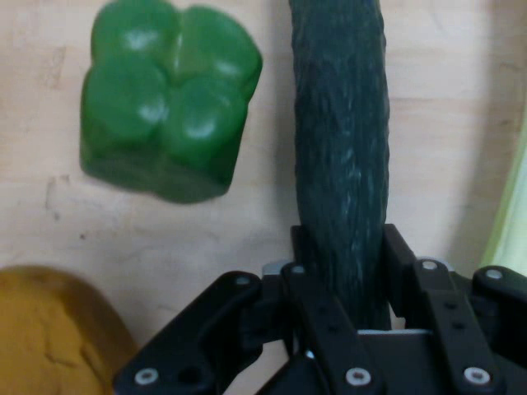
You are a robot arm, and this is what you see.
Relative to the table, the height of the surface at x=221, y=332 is 9.9 cm.
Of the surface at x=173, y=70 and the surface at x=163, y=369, the surface at x=163, y=369 is higher.
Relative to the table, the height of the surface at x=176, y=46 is 7.8 cm.
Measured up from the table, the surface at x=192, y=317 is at 10.2 cm.
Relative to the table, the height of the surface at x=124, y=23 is 8.4 cm.
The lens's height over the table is 23.0 cm.
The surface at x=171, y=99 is 7.9 cm above the table.
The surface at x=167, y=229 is 0.0 cm above the table.
